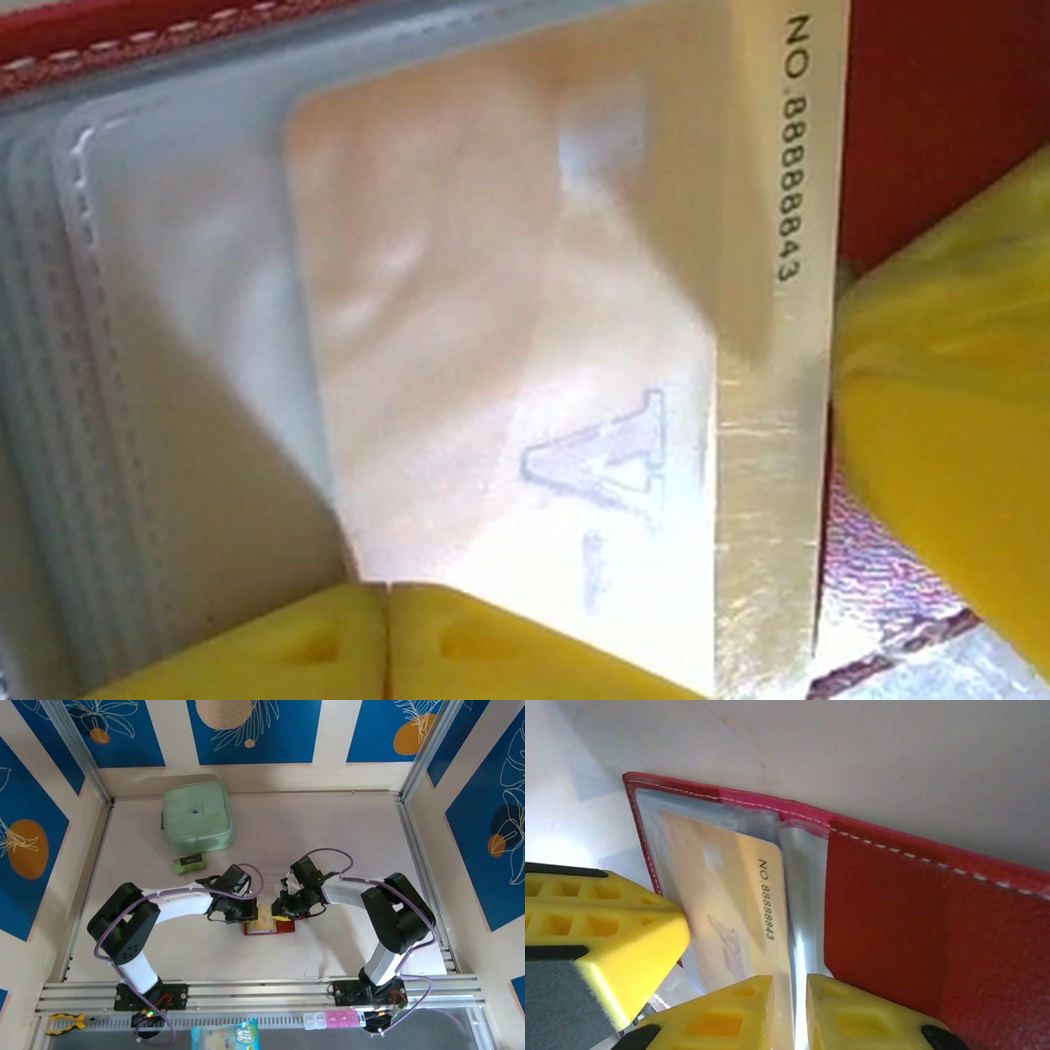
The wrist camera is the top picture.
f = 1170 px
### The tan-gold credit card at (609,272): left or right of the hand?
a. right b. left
a.

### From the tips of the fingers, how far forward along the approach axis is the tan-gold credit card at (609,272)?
1.4 centimetres

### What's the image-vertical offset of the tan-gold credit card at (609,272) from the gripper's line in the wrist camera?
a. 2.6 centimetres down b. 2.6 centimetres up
b.

